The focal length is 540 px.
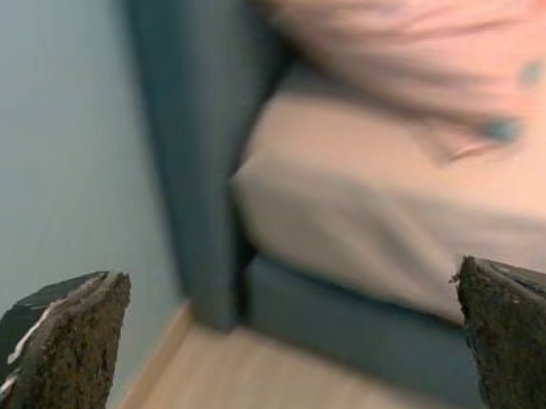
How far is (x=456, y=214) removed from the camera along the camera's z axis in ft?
1.937

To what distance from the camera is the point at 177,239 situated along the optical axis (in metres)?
0.810

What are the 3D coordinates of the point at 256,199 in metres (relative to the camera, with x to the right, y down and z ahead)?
(-0.023, -0.006, 0.722)

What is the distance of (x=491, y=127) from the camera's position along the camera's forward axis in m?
0.628

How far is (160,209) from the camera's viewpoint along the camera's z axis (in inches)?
30.42

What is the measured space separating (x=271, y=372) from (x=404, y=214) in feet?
1.385

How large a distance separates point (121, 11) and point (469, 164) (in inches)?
16.13

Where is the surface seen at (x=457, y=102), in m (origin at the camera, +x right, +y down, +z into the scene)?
(0.208, -0.115, 0.626)

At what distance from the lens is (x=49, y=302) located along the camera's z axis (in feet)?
0.256

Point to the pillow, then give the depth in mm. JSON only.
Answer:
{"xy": [421, 9], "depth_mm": 595}

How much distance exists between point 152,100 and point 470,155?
0.371 meters

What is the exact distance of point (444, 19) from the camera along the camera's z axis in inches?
23.69

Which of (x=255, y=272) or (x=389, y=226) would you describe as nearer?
(x=389, y=226)

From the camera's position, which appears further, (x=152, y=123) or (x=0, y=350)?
(x=152, y=123)

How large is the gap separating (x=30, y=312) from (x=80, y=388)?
15 mm

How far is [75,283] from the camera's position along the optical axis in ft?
0.297

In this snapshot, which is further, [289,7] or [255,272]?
[255,272]

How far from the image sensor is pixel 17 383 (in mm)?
62
